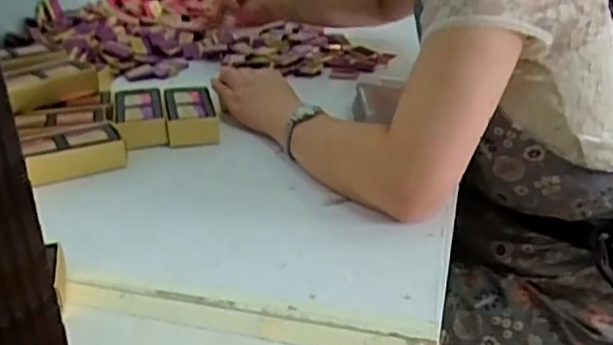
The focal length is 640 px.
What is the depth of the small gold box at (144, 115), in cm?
75.1
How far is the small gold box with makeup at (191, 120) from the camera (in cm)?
75.8
